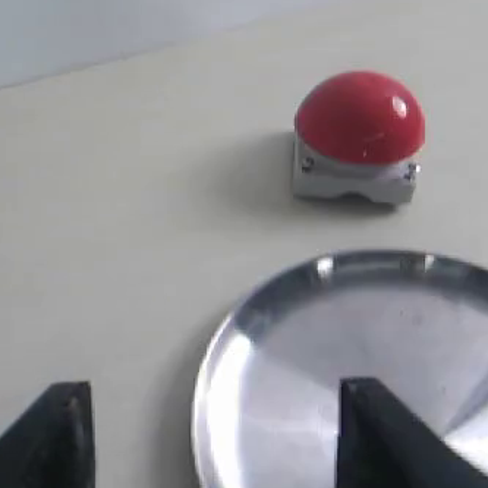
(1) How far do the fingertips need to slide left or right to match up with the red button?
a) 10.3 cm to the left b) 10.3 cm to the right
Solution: b
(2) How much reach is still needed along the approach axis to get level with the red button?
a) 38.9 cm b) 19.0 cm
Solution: a
